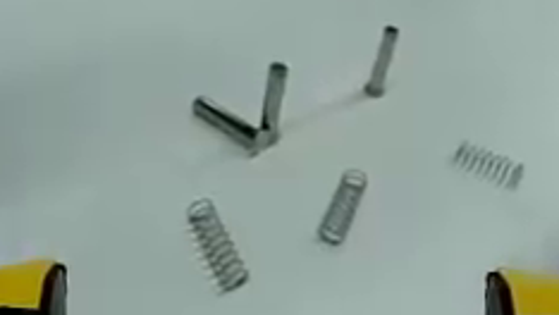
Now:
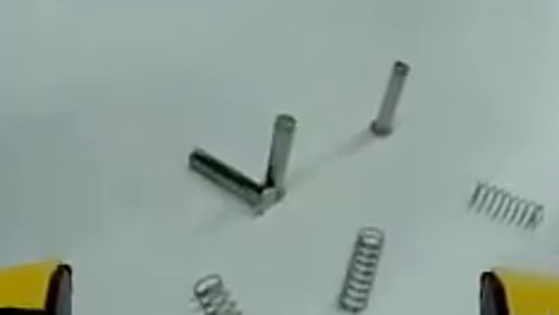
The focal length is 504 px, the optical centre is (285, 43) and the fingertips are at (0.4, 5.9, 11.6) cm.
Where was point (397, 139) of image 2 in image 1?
[388, 99]
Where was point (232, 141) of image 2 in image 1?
[232, 92]
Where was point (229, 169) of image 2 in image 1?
[227, 114]
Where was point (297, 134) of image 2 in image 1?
[289, 83]
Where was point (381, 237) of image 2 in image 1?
[364, 179]
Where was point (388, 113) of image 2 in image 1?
[380, 75]
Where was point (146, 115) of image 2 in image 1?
[155, 69]
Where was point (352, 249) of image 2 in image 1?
[336, 188]
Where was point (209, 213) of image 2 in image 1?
[206, 152]
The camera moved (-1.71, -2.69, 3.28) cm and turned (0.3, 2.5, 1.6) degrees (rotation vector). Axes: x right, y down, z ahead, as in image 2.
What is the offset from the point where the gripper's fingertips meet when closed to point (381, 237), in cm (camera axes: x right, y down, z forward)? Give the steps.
Same point in image 1: (364, 179)
Lens distortion: too large to triangulate
Depth ≈ 27.4 cm
Right of the camera ≈ 5.6 cm
Down from the camera ≈ 11.3 cm
Offset = (right, down, depth) - fingertips = (5.6, 11.3, 27.4) - (0.4, 5.9, 11.6) = (5.2, 5.4, 15.8) cm
Between the fingers? no
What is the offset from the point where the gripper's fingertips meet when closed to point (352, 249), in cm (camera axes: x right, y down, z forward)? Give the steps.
Same point in image 1: (336, 188)
Lens distortion: too large to triangulate
Depth ≈ 27.4 cm
Right of the camera ≈ 3.9 cm
Down from the camera ≈ 12.0 cm
Offset = (right, down, depth) - fingertips = (3.9, 12.0, 27.4) - (0.4, 5.9, 11.6) = (3.5, 6.1, 15.8) cm
Between the fingers? no
